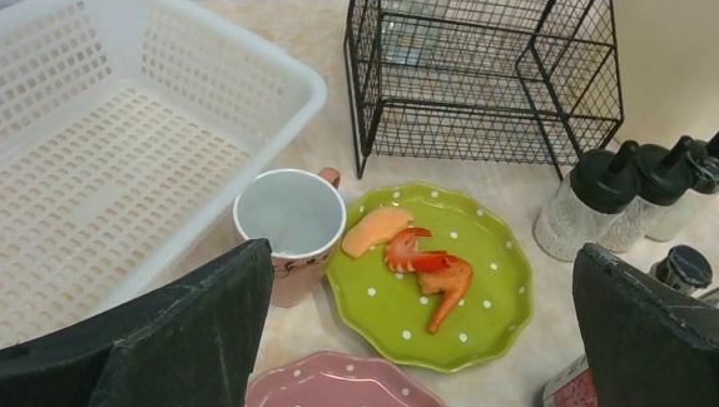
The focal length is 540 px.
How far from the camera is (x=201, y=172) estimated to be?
0.54 meters

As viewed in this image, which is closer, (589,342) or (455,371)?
(589,342)

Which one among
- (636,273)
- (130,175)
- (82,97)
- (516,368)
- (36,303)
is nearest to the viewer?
(636,273)

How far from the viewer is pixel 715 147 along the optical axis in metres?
0.50

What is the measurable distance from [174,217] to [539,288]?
0.35 meters

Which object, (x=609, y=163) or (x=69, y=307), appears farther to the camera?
(x=609, y=163)

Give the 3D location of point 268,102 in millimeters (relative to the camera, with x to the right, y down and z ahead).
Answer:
(-85, -97, 526)

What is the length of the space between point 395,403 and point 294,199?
179 mm

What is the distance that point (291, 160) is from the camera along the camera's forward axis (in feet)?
1.87

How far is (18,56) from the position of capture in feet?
1.60

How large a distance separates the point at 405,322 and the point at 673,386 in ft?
1.29

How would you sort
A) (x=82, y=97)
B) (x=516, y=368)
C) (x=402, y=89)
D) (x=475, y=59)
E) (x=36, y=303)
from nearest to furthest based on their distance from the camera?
1. (x=36, y=303)
2. (x=516, y=368)
3. (x=82, y=97)
4. (x=402, y=89)
5. (x=475, y=59)

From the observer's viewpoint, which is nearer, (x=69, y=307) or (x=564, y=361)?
(x=69, y=307)

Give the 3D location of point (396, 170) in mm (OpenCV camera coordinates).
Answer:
(41, -36, 586)

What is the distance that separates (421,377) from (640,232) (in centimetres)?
28.1

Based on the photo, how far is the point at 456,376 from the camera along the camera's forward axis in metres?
0.46

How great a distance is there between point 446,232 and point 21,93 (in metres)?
0.41

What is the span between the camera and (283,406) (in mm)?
413

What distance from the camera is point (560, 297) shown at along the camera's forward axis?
0.52 meters

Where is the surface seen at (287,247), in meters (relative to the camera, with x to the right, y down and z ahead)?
(-0.062, 0.038, 0.487)

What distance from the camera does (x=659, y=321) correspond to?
89 millimetres

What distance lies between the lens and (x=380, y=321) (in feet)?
1.53

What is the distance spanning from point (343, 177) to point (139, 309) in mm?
469
